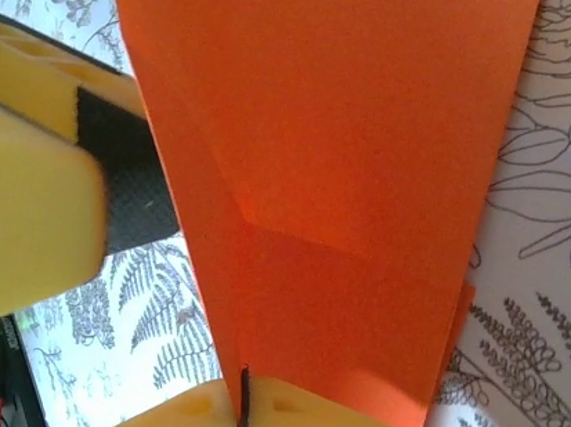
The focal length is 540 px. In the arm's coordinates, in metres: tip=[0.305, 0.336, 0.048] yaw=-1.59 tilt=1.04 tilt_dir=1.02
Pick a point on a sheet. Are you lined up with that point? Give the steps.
Sheet: at (555, 406)
Going straight down, the gripper lands at: (340, 378)
Offset right in the image ≈ 0.036 m
Offset up in the image ≈ 0.003 m
Image right, in the arm's axes = (cos(yaw), sin(yaw)) = (cos(-1.59), sin(-1.59)) = (-0.019, -1.000)
Image up, in the arm's axes = (-sin(yaw), cos(yaw)) = (1.000, -0.019)
Move = offset right * image right + offset up * image up = 0.036 * (-0.019, -1.000) + 0.003 * (1.000, -0.019) = (0.002, -0.036) m
Target = tip + move = (0.305, 0.336) + (0.002, -0.036) = (0.307, 0.300) m
Length of the move = sqrt(0.002^2 + (-0.036)^2) = 0.036 m
Lined up (within 0.02 m)? 0.036 >= 0.02, so no
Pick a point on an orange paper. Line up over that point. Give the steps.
Orange paper: at (324, 21)
Going straight down, the gripper lands at: (340, 378)
Offset right in the image ≈ 0.007 m (as if seen from straight overhead; perspective puts the point's pixel left of the landing spot)
Offset up in the image ≈ 0.068 m
Image right, in the arm's axes = (cos(yaw), sin(yaw)) = (cos(-1.59), sin(-1.59)) = (-0.019, -1.000)
Image up, in the arm's axes = (-sin(yaw), cos(yaw)) = (1.000, -0.019)
Move = offset right * image right + offset up * image up = 0.007 * (-0.019, -1.000) + 0.068 * (1.000, -0.019) = (0.068, -0.008) m
Target = tip + move = (0.305, 0.336) + (0.068, -0.008) = (0.373, 0.328) m
Length of the move = sqrt(0.068^2 + (-0.008)^2) = 0.068 m
Already lined up (within 0.02 m)? 0.068 >= 0.02, so no
